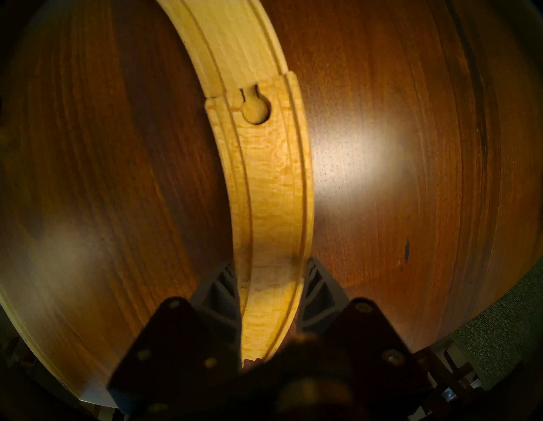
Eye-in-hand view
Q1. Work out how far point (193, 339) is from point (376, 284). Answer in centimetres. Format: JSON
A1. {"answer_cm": 13.1}

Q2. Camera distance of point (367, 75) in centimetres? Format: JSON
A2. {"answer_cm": 10.1}

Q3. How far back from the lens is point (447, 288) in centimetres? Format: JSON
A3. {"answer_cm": 15.2}

